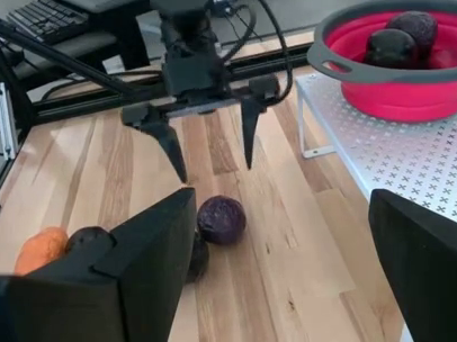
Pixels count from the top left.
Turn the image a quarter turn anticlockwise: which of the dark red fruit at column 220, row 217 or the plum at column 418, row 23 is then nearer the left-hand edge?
the plum

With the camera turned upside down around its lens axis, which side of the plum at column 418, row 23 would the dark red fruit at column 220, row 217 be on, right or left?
right

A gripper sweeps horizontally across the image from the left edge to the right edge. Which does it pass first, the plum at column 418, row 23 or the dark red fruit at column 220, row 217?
the dark red fruit

